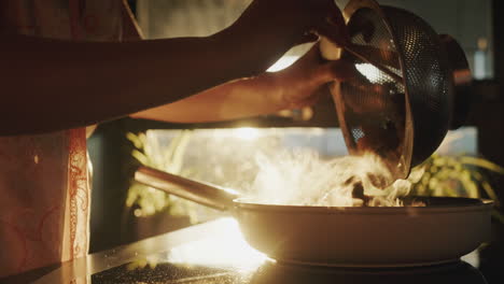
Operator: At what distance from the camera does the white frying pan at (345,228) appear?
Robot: Its depth is about 0.92 meters.
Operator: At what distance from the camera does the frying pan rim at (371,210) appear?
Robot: Its depth is about 0.91 meters.
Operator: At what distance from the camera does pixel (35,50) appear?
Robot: Its depth is about 0.86 meters.
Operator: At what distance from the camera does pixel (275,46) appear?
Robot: Its depth is about 0.91 meters.
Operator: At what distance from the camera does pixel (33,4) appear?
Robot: Its depth is about 1.16 meters.
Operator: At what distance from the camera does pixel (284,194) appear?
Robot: Its depth is about 1.16 meters.
